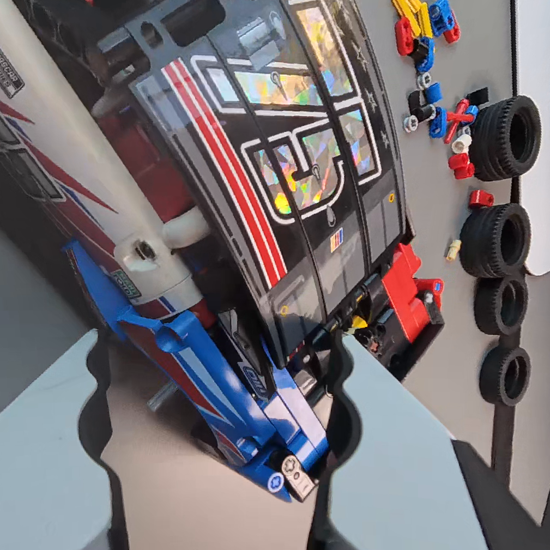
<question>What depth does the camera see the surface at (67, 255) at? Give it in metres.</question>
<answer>0.136</answer>
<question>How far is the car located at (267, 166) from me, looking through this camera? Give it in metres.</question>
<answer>0.117</answer>
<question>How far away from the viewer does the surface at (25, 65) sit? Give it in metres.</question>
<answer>0.104</answer>
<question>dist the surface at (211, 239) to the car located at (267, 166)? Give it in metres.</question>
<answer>0.023</answer>
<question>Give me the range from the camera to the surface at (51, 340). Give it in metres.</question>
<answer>0.145</answer>
